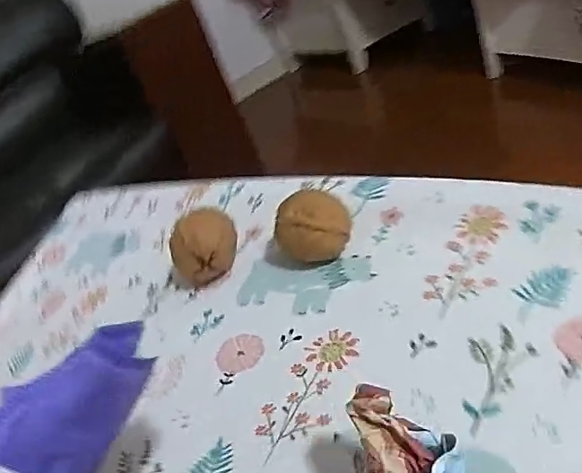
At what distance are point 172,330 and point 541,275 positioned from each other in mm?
173

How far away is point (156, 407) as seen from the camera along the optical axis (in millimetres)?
230

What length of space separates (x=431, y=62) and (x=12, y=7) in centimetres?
132.3

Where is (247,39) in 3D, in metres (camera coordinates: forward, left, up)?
(2.053, 0.192, 0.766)

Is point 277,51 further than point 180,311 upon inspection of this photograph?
Yes

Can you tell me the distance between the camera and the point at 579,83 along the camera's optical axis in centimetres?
136.5

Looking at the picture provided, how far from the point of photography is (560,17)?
124.1 centimetres

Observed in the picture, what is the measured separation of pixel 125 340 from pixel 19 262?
0.959 m

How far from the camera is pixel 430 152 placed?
51.88 inches

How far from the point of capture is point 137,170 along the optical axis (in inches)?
41.50

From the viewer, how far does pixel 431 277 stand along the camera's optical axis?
0.749 feet

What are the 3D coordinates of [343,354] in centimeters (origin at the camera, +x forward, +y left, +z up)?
(21.4, -2.1, -4.6)

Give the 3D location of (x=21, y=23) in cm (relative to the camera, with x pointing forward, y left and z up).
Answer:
(131.9, 74.9, 62.2)

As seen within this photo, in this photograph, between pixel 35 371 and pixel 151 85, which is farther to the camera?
pixel 151 85

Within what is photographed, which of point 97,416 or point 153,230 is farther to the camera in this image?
point 153,230

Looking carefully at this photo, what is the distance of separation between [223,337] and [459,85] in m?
1.502

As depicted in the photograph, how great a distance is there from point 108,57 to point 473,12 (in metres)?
1.366

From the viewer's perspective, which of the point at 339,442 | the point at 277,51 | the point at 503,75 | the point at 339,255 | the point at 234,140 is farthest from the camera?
the point at 277,51

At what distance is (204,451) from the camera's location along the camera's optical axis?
0.202m

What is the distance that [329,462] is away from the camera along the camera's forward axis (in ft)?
0.581

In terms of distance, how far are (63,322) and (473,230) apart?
24.2cm

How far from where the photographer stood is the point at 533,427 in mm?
158

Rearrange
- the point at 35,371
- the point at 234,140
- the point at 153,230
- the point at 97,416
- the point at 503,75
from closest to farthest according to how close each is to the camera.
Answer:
the point at 97,416 → the point at 35,371 → the point at 153,230 → the point at 234,140 → the point at 503,75
